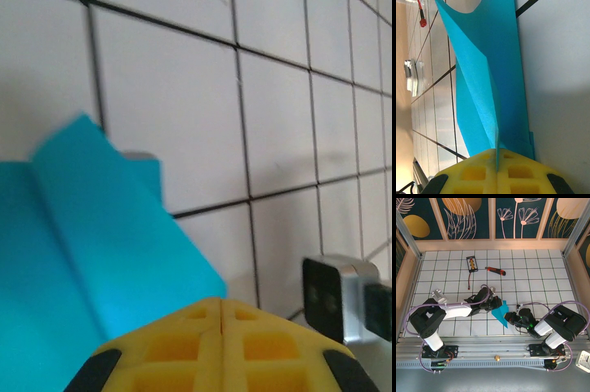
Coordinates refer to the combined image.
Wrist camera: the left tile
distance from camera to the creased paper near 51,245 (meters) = 0.13
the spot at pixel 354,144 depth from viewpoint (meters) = 0.35
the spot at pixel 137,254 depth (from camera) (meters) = 0.14
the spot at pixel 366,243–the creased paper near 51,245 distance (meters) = 0.36
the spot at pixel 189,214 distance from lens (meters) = 0.18
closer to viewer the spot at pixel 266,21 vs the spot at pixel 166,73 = spot at pixel 166,73
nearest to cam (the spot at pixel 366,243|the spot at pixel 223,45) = spot at pixel 223,45
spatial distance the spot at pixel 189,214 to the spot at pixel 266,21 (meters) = 0.16
